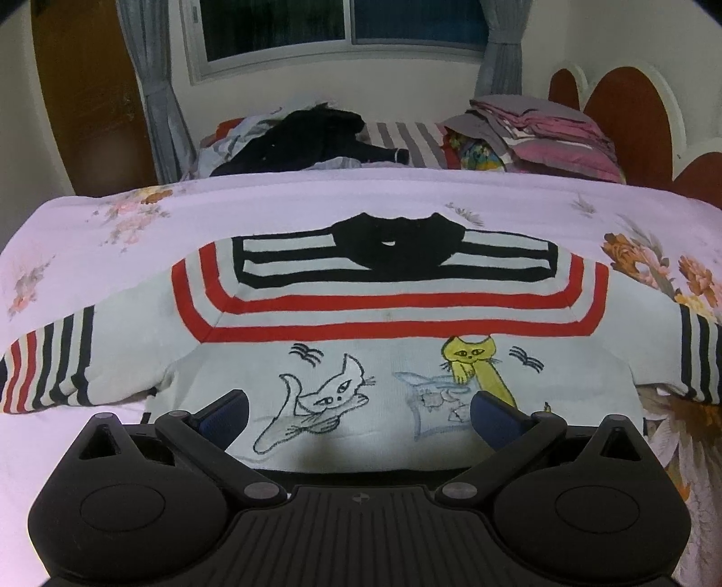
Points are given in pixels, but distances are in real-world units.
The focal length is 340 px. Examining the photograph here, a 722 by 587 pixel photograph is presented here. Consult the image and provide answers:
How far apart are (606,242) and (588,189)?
17.2cm

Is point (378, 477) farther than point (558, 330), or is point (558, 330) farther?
point (558, 330)

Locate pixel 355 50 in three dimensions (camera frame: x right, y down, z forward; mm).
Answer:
(-41, -1407, 1387)

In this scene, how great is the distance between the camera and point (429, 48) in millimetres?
1375

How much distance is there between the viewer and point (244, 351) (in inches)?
11.30

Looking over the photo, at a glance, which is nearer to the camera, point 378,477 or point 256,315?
point 378,477

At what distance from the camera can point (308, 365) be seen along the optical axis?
27.8cm

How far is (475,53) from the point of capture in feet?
4.513

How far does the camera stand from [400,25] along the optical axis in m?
1.304

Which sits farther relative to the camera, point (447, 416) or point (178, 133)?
point (178, 133)

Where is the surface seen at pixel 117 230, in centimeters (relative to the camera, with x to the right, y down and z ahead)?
(-41.7, -14.2, 44.3)

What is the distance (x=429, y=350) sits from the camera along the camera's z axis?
28.5 centimetres

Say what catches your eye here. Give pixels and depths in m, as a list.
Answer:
- sweater (388, 316): 0.313 m

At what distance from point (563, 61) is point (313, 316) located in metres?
2.043

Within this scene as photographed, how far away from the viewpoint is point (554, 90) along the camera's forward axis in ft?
4.442

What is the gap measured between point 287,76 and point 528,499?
6.456ft

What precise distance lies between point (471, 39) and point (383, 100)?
65.7 cm

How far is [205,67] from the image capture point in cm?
135.3
